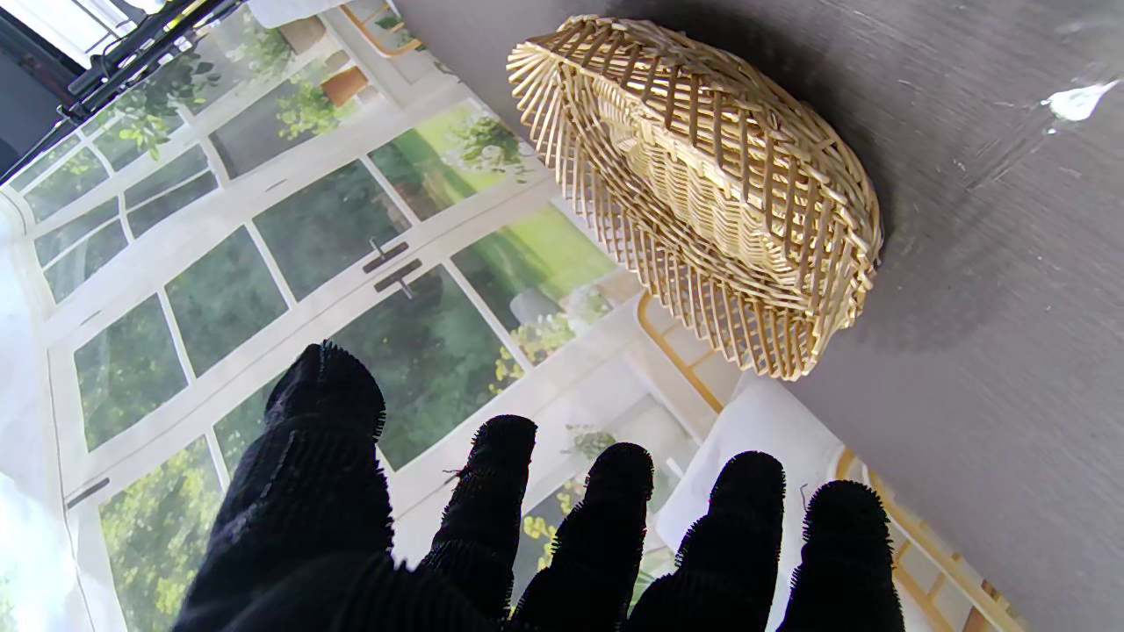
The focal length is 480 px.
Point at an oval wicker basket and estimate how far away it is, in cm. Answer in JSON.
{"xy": [702, 193], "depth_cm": 35.9}
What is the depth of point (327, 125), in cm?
85.2
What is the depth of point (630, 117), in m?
0.38
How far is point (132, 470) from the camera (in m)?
0.65
